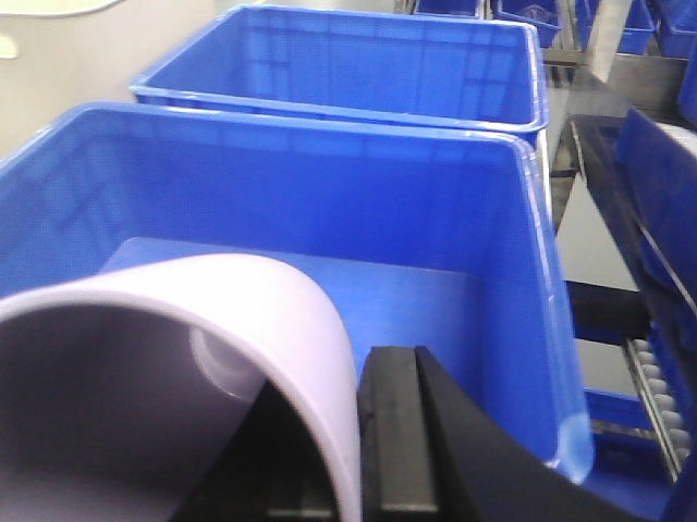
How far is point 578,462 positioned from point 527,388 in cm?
7.5

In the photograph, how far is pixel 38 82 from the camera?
1.931 ft

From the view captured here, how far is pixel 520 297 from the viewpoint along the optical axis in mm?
379

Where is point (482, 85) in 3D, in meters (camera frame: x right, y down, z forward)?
(0.198, -0.229, 0.787)

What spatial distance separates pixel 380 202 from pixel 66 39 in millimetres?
362

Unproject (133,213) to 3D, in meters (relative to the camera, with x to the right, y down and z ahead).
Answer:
(-0.232, -0.031, 0.589)

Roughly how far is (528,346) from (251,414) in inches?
10.79

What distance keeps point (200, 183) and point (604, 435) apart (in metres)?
0.71

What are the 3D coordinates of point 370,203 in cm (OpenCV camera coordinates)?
(2.4, -3.8, 53.2)

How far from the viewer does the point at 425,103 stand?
81.9 centimetres

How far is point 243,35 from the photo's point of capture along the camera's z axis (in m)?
0.79

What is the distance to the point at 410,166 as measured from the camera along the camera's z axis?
19.67 inches

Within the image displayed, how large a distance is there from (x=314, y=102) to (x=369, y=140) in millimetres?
394

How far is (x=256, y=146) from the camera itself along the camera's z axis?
0.51m

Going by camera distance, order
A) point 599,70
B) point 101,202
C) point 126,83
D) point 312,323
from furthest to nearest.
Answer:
point 599,70 → point 126,83 → point 101,202 → point 312,323

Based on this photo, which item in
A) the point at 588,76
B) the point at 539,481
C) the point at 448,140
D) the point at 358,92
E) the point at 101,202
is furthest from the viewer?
the point at 358,92

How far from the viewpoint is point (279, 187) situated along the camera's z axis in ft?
1.76

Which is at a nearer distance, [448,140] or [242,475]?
[242,475]

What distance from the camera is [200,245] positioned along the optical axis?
59.9 centimetres

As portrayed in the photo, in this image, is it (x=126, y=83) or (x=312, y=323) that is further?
(x=126, y=83)

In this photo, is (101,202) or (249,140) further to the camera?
(101,202)

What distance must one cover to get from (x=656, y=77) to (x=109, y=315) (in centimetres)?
83.6

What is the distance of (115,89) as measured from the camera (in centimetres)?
61.4
